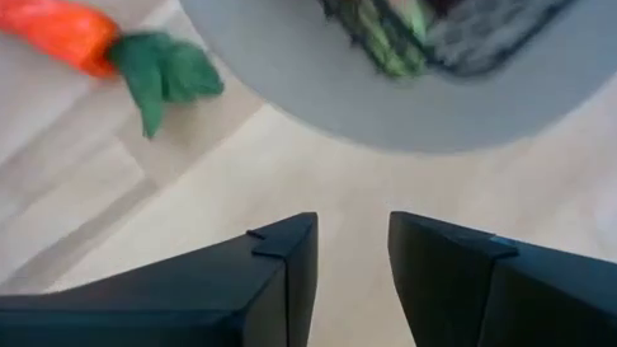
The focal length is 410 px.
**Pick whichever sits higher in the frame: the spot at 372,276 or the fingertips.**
the fingertips

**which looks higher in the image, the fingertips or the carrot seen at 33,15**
the carrot seen at 33,15

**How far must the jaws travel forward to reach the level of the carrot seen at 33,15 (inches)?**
approximately 6.0 in

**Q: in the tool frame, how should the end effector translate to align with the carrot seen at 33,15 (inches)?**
6.8 in to the left; 2.2 in up

